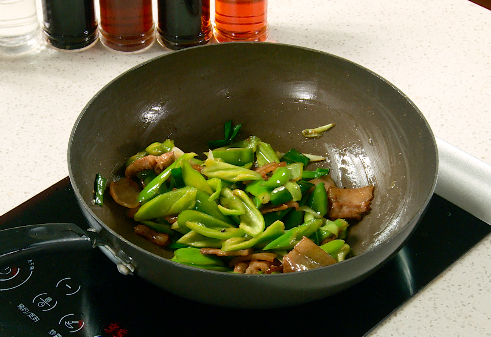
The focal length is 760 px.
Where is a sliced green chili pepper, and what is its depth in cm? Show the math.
Pixel: (255, 241)
Edges: (221, 249), (284, 228)
Span in the image = sqrt((284 - 221)^2 + (249 - 228)^2) = 66 px
Actual span: about 5.5 cm
Depth = focal length * actual span / span in the image = 760 * 5.5 / 66 = 63.3 cm
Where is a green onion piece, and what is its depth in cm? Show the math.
Pixel: (317, 131)
Edges: (303, 135), (335, 124)
Span in the image = sqrt((335 - 303)^2 + (135 - 124)^2) = 34 px
Actual span: about 3.4 cm
Depth = focal length * actual span / span in the image = 760 * 3.4 / 34 = 76.0 cm
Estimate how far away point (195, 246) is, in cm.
64.4
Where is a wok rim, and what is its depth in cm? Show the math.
Pixel: (232, 274)
Edges: (67, 156), (435, 171)
Span in the image = sqrt((435 - 67)^2 + (171 - 156)^2) = 368 px
Actual span: about 27.9 cm
Depth = focal length * actual span / span in the image = 760 * 27.9 / 368 = 57.6 cm
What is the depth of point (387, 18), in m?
0.972
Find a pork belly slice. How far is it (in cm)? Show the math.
Pixel: (306, 257)
Edges: (283, 260), (330, 255)
Span in the image = sqrt((330 - 283)^2 + (260 - 255)^2) = 47 px
Actual span: about 3.7 cm
Depth = focal length * actual span / span in the image = 760 * 3.7 / 47 = 59.8 cm
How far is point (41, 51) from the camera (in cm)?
87.6
